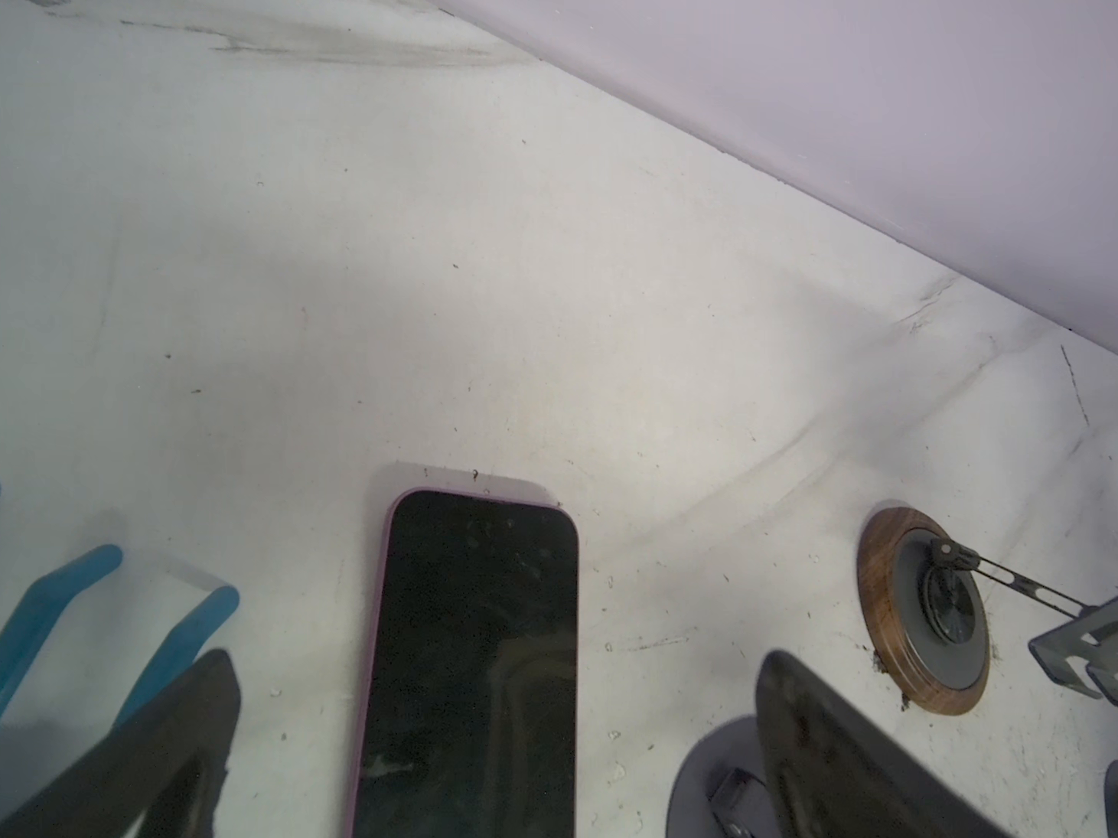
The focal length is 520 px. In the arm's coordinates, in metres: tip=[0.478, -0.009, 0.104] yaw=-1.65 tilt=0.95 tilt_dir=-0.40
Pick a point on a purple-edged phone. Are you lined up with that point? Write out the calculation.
Purple-edged phone: pixel (466, 782)
Where the gripper would land if lowered straight down: (407, 660)
Gap right in the image ≈ 0.021 m
Gap up in the image ≈ -0.031 m
Image right, in the arm's axes = (cos(yaw), sin(yaw)) = (cos(-1.65), sin(-1.65)) = (-0.079, -0.997)
Image up, in the arm's axes = (-sin(yaw), cos(yaw)) = (0.997, -0.079)
Move = gap right × image right + gap up × image up = 0.021 × (-0.079, -0.997) + (-0.031) × (0.997, -0.079) = (-0.033, -0.018) m
Goal = tip + move = (0.478, -0.009) + (-0.033, -0.018) = (0.445, -0.027) m
Distance to move = √((-0.033)² + (-0.018)²) = 0.038 m
Lined up (within 0.02 m)? 0.038 ≥ 0.02, so no
